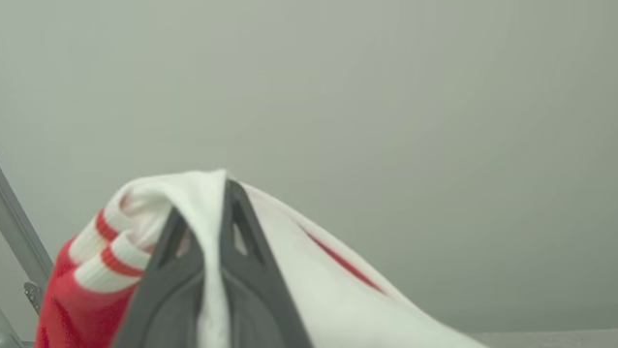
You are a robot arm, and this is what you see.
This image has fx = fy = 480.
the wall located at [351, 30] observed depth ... 446 millimetres
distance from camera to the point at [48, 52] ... 438 millimetres
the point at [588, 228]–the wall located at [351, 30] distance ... 299 millimetres
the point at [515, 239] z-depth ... 533 millimetres
